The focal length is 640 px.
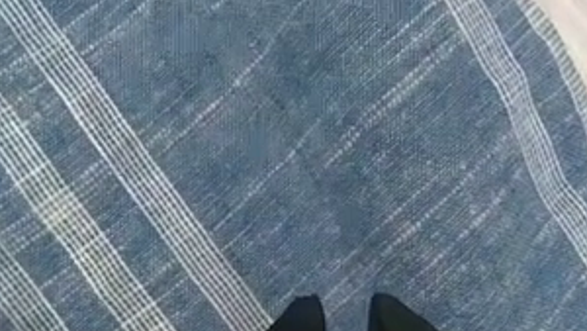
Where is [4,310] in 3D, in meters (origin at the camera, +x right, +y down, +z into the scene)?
(-0.059, 0.030, 0.126)

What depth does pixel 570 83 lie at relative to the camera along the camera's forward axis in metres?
0.152

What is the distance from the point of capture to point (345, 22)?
0.145 m

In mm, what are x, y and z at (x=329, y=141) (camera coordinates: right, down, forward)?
(8, -5, 141)

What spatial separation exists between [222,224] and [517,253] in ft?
0.223

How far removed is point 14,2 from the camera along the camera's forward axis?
0.442 feet

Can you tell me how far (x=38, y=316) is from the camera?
12.7 centimetres

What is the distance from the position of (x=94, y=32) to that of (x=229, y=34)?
0.094 feet

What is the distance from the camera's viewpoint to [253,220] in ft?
0.448

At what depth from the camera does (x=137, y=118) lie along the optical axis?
0.136 m

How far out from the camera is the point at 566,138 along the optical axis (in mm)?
150

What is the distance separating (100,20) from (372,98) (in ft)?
0.201

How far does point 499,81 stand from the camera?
149 millimetres

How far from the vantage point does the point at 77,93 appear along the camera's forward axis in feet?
0.440

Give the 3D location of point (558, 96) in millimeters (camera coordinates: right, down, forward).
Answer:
(62, -16, 151)

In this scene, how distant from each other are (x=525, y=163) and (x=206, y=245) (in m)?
0.076

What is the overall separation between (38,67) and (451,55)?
0.091 m

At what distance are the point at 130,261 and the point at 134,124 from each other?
0.029 m
